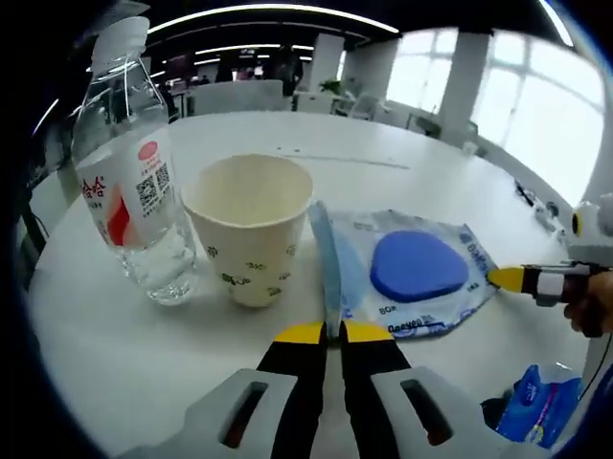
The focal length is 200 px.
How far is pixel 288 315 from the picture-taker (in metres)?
0.128

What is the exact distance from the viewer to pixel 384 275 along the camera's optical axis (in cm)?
15.0

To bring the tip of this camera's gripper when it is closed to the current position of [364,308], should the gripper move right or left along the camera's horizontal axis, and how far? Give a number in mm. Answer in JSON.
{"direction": "right", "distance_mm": 28}

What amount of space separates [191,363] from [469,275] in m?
0.252

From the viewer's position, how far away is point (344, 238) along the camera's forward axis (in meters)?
0.174

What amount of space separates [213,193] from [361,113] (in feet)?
10.221

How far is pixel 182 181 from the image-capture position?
0.232m

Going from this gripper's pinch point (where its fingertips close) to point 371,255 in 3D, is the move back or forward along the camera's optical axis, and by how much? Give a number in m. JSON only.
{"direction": "forward", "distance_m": 0.042}

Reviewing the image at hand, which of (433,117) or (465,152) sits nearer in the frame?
(465,152)

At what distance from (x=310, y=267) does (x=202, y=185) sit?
0.102 meters

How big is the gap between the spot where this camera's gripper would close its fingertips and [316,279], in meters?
0.034

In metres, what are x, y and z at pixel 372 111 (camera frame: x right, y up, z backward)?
(0.692, 1.901, -2.648)

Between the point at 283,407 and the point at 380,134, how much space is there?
752 mm

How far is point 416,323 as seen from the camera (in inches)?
4.94

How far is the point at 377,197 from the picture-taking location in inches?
10.59

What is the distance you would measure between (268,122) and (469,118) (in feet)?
8.888

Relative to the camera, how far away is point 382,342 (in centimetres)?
7.9

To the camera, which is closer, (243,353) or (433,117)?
(243,353)

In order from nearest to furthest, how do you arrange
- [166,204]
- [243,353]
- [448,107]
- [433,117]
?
[166,204], [243,353], [448,107], [433,117]

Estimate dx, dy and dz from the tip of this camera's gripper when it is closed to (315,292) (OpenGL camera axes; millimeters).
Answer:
(-6, 9, -21)

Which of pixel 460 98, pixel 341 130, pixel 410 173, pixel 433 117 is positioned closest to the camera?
pixel 410 173

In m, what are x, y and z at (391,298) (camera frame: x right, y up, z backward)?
(0.048, -0.048, -0.142)

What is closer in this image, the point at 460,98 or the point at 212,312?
the point at 212,312

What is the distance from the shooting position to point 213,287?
130 millimetres

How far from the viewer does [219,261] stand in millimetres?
88

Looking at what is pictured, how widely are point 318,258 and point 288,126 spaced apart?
48.9 cm

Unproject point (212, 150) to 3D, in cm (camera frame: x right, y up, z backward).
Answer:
(-22.4, 16.5, -32.6)
